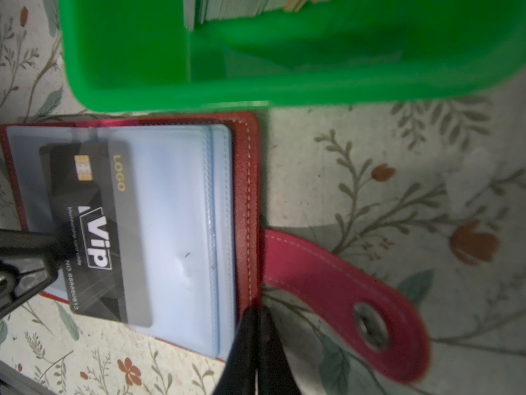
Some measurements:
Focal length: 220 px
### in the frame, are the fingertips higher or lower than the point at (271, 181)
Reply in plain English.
In the frame, the fingertips appear lower than the point at (271, 181).

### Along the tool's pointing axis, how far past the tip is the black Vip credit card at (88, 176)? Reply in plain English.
3.6 cm forward.

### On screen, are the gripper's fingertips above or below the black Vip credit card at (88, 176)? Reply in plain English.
The gripper's fingertips appear below the black Vip credit card at (88, 176) in the image.

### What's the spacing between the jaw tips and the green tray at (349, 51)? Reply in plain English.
The fingertips are 10.0 cm from the green tray.

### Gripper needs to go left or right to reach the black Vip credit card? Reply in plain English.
Left, as far as I can tell.

